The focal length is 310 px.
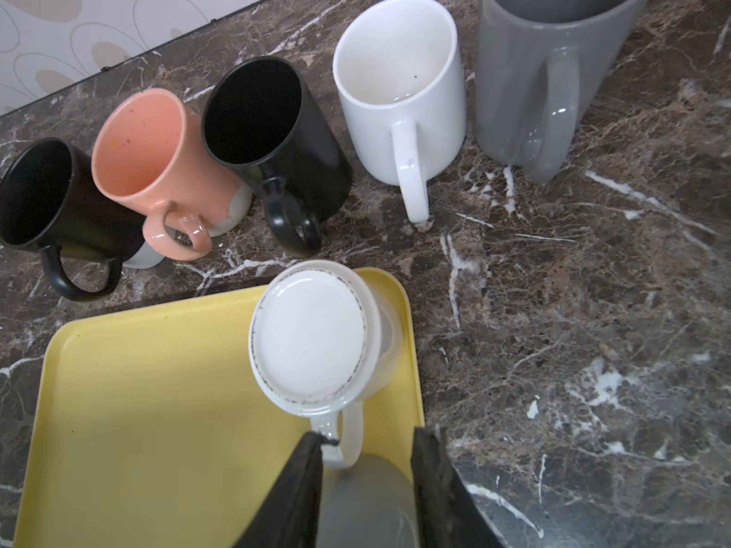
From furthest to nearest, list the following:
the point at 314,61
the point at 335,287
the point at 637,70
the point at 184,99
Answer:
the point at 184,99, the point at 314,61, the point at 637,70, the point at 335,287

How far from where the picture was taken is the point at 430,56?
0.225 metres

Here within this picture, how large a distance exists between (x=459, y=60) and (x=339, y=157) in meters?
0.107

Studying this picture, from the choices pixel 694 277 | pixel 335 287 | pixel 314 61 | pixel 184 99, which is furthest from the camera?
pixel 184 99

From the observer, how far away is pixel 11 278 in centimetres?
38.7

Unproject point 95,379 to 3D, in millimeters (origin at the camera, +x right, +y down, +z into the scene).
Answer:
(-271, 99, 309)

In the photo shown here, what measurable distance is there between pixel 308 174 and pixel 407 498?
0.215 m

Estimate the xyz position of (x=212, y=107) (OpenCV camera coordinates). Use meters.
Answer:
(-0.110, -0.112, 0.219)

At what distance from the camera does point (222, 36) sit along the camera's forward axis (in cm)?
37.9

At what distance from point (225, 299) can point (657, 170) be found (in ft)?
1.163

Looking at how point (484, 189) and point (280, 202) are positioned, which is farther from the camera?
point (484, 189)

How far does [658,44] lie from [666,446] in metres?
0.274

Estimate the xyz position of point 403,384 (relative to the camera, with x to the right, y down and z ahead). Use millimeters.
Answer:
(28, 76, 227)

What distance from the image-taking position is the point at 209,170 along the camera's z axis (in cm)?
24.2

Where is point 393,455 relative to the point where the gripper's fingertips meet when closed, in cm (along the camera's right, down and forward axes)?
(2.0, 7.1, 12.5)

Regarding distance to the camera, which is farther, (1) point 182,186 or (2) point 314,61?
(2) point 314,61

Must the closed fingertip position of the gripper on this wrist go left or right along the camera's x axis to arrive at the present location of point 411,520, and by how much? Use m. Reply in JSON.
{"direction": "right", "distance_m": 0.028}

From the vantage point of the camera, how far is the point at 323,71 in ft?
1.060

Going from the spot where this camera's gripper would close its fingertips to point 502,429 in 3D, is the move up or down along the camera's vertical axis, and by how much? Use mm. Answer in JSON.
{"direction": "down", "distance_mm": 49}

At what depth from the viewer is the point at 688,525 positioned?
0.173 metres

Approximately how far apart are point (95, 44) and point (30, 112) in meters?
0.142

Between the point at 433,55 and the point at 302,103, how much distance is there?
10.4 cm

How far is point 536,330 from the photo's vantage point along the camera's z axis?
215 millimetres

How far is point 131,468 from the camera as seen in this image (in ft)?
0.908

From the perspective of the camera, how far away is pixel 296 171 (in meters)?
0.211

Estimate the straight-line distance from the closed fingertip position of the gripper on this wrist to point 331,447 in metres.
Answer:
0.088
